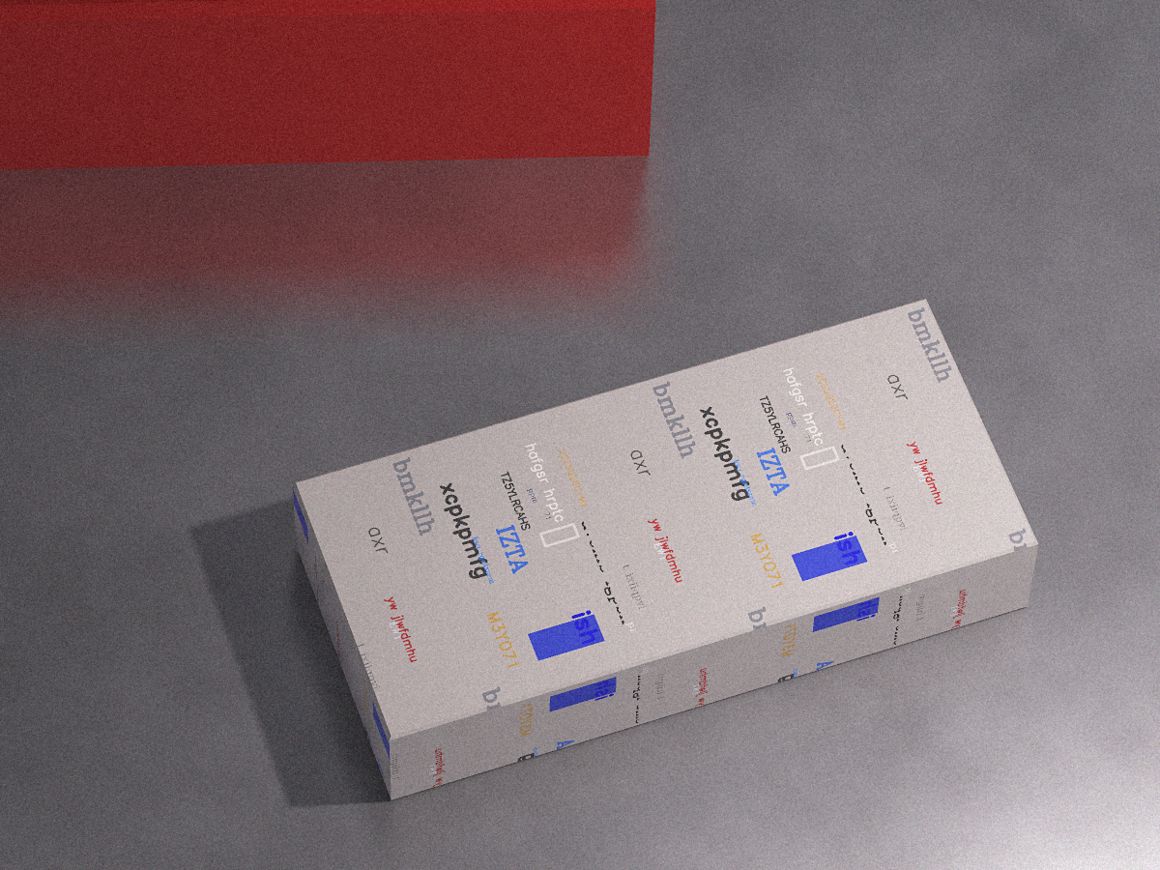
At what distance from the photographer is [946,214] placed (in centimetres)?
154.6

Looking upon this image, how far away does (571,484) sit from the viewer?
145.2cm

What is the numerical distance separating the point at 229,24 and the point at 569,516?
177 millimetres

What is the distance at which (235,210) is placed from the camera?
5.061 ft

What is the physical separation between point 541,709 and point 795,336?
13.7 cm

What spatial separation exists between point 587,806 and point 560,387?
138mm

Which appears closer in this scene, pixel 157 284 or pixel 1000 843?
pixel 1000 843

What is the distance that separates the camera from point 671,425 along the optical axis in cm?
146.3

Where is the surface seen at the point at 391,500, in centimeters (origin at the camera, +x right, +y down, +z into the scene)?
(-5.3, 1.8, 144.8)

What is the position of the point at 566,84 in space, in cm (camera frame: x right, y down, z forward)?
(-0.4, -10.3, 152.2)

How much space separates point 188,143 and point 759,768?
10.33 inches

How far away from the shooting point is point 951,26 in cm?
158.2

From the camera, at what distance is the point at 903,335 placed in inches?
58.24

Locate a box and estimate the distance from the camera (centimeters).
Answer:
(661, 546), 144.2 centimeters

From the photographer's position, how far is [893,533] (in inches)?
56.90

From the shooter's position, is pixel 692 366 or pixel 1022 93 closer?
pixel 692 366

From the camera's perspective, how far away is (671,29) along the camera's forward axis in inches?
62.19
